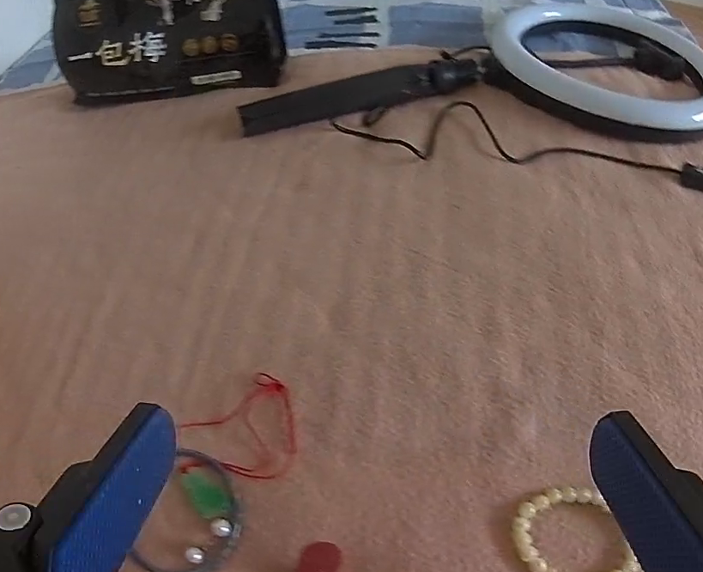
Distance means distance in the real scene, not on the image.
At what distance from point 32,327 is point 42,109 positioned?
0.319 metres

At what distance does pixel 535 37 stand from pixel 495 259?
0.305 m

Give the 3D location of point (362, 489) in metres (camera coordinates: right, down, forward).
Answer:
(0.005, 0.101, 0.249)

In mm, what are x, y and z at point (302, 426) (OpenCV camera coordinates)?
(-26, 74, 273)

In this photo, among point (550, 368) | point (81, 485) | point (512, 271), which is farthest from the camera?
point (512, 271)

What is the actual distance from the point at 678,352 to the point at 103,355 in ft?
1.162

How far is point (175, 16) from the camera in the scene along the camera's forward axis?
43.2 cm

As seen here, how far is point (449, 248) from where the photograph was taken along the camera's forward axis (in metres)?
0.335

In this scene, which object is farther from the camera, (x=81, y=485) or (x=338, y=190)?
(x=338, y=190)

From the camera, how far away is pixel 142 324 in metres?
0.324

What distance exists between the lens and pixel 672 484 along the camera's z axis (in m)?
0.076

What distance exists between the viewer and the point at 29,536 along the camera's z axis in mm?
66

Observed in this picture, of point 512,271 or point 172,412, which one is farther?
point 512,271

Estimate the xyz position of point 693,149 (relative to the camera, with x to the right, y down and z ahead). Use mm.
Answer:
(292, -114, 372)

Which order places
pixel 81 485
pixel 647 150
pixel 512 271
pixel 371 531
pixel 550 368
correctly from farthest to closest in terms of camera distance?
pixel 647 150 > pixel 512 271 > pixel 550 368 > pixel 371 531 > pixel 81 485

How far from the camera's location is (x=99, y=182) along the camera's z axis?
420 mm

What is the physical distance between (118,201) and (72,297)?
3.81 inches

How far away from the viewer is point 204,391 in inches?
11.46

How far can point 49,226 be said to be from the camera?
1.292 ft

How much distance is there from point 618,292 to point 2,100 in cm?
70.6

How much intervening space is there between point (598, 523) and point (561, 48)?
1.513ft

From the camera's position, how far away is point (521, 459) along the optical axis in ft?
0.811
